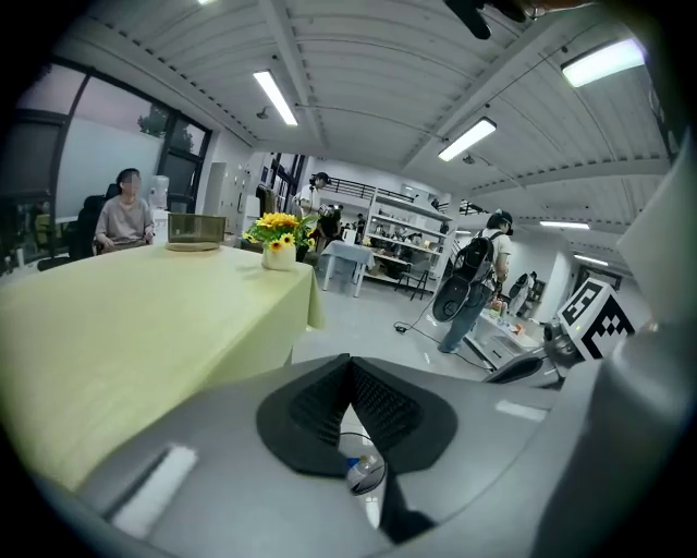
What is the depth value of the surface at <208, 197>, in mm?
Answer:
2471
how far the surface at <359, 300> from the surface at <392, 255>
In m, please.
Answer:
1.538
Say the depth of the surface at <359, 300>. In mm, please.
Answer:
2457
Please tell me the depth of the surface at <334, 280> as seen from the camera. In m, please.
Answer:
3.124
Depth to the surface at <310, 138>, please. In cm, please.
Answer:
310.4
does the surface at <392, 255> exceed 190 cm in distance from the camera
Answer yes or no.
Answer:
Yes
